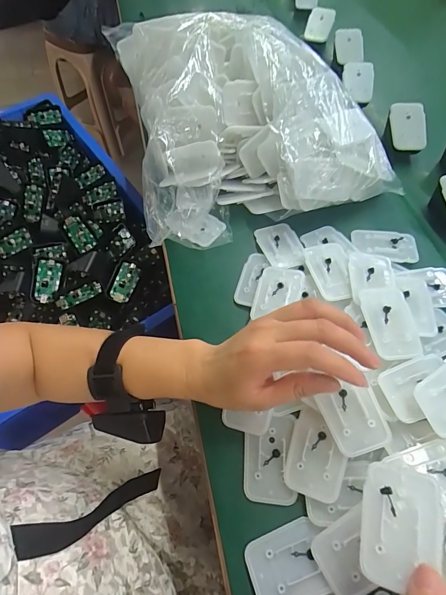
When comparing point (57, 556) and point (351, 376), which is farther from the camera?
point (57, 556)

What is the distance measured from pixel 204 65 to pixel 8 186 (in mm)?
423

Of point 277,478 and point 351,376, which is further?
point 277,478

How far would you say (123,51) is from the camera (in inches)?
18.06

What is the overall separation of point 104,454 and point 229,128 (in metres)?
0.408

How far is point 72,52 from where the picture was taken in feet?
3.802

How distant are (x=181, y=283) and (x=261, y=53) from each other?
0.246 m

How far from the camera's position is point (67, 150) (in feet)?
2.073

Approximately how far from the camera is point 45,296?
0.494m

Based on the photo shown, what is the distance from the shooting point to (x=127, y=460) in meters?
0.402

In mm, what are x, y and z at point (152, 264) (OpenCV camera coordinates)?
(-115, -53, 550)

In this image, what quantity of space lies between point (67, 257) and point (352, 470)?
491 millimetres

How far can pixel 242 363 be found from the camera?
0.795ft

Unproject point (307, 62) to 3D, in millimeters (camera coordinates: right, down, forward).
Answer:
(90, -252, 371)

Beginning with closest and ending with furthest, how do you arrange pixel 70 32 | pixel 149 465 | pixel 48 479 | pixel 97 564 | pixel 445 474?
1. pixel 445 474
2. pixel 97 564
3. pixel 48 479
4. pixel 149 465
5. pixel 70 32

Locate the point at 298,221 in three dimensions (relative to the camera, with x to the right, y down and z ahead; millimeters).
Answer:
(87, -88, 401)

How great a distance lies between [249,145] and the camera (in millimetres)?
391

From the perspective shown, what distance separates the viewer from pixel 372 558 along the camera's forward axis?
21.4 centimetres

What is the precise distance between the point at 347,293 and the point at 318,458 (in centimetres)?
15.4

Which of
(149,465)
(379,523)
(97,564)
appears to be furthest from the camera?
(149,465)

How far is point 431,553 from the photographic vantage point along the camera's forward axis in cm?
20.4

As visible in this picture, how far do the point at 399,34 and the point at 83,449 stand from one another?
103.6cm

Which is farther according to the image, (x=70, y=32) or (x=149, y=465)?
(x=70, y=32)
